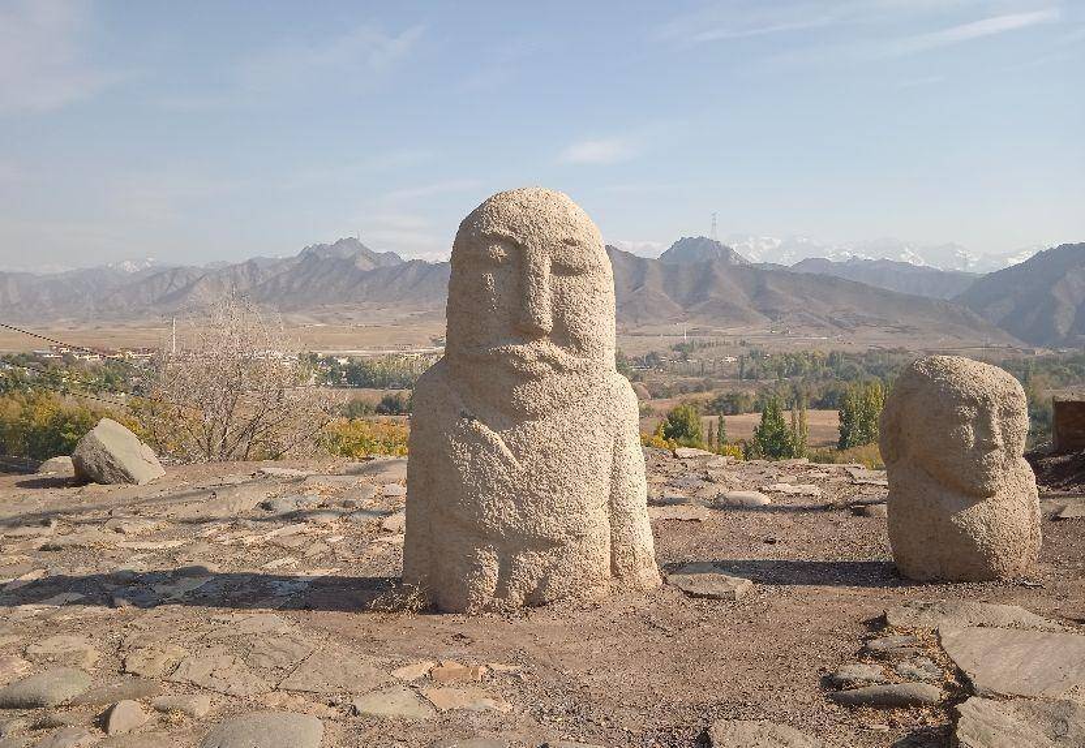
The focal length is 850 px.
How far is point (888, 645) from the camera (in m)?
4.977
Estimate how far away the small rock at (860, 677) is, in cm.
456.6
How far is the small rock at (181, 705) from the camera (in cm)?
420.7
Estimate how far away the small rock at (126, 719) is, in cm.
406.2
